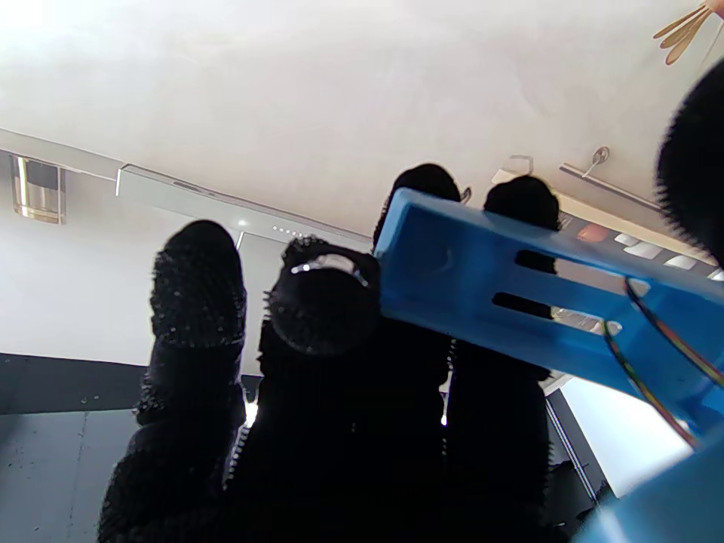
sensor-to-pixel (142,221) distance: 0.67 m
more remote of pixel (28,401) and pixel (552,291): Pixel (28,401)
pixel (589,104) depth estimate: 0.64 m
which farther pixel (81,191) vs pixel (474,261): Pixel (81,191)
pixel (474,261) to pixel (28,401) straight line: 2.63 m
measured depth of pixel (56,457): 1.88 m
